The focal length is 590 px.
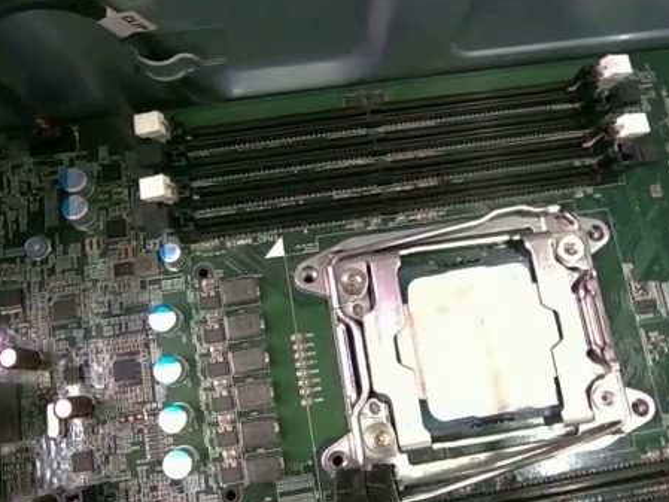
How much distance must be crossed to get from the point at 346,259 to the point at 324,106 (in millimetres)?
53

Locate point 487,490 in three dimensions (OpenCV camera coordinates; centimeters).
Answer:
(4.5, 7.0, 17.0)

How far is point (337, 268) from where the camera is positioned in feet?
0.596

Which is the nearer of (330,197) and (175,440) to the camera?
(175,440)

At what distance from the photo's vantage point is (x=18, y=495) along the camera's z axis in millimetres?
164

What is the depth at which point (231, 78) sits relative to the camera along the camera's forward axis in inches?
7.56

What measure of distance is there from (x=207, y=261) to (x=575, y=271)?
0.114 metres

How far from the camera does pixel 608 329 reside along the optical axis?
18.0cm

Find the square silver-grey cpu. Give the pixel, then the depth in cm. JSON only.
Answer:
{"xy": [480, 341], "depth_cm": 17.5}

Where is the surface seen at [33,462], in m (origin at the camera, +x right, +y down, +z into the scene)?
(-0.087, 0.061, 0.167)

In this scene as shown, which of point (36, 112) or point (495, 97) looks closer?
point (36, 112)

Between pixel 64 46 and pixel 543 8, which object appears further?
pixel 543 8

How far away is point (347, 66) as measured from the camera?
195mm

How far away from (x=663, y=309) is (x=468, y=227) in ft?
0.224

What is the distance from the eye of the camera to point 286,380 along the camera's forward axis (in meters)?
0.176

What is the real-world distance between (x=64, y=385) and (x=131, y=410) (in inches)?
0.84

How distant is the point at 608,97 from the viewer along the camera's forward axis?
18.9 cm

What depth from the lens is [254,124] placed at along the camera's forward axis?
191mm

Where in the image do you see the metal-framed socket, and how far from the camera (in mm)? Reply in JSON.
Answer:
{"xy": [355, 331], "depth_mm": 176}
